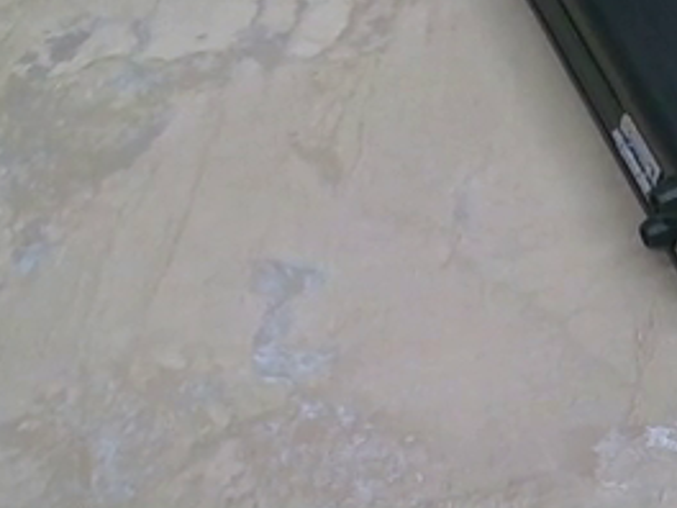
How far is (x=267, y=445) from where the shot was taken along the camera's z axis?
0.396m

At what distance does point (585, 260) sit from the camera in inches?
16.44

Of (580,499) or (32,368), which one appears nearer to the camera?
(580,499)

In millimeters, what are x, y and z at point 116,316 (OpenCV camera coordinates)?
(-92, 27, 433)

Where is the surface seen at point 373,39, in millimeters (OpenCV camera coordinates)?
(18, -99, 488)

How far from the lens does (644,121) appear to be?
38.5 cm

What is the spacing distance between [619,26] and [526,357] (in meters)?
0.136

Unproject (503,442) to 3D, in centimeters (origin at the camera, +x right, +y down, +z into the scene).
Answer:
(6.5, 7.4, 38.3)

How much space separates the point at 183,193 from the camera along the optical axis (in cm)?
45.9

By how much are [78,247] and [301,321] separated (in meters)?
0.106

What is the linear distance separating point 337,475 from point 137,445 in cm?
8.2

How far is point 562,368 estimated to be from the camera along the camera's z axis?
395 mm

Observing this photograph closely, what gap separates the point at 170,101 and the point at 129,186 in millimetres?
48

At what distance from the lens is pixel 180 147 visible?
1.546ft

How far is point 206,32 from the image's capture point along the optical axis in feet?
1.650

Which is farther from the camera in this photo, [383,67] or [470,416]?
[383,67]

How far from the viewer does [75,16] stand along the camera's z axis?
0.517m

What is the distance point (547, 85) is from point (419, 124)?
0.202 ft

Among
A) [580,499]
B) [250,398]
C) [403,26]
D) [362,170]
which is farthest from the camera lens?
[403,26]

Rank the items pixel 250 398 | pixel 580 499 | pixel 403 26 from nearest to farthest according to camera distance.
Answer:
pixel 580 499, pixel 250 398, pixel 403 26

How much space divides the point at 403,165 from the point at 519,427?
0.132 metres

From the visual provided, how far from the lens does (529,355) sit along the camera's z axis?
0.400 metres
